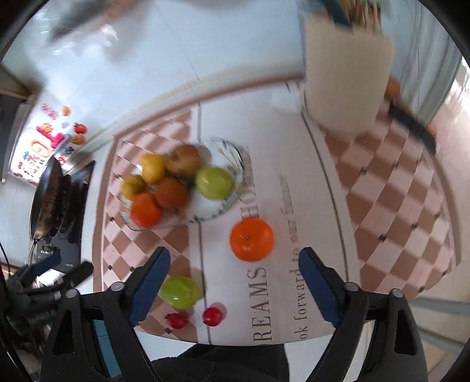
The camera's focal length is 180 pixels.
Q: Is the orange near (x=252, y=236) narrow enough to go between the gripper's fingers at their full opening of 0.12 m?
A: Yes.
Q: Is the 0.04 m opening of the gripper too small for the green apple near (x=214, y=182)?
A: Yes.
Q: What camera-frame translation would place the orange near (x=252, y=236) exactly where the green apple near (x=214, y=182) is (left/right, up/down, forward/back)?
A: 0.051 m to the left, 0.072 m up, 0.029 m forward.
